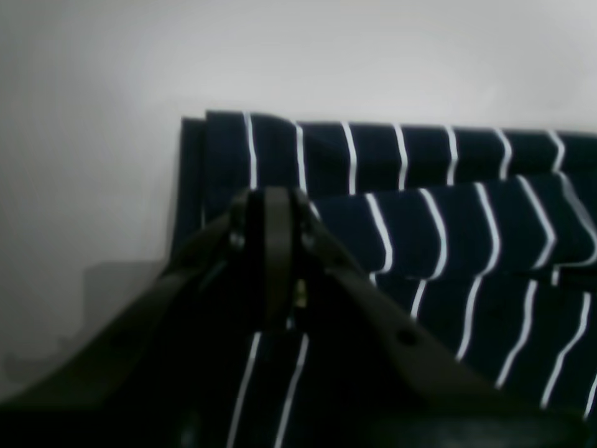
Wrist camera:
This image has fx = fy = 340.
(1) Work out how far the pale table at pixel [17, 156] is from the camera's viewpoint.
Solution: Estimated at 19.3 cm.
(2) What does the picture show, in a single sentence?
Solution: It shows a folded, dark fabric with white stripes on a light surface, partly hidden by a blurry black object near the camera.
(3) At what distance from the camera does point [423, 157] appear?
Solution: Close to 17.8 cm.
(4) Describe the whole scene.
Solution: A dark cloth with thin white stripes lies on a plain, pale surface, with part of it folded over. A blurry black shape, probably part of the gripper, reaches in from the bottom and covers some of the cloth.
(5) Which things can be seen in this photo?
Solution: A dark striped cloth, a pale surface and a blurry black shape in front of them.
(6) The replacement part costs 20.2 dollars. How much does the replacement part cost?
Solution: 20.2 dollars
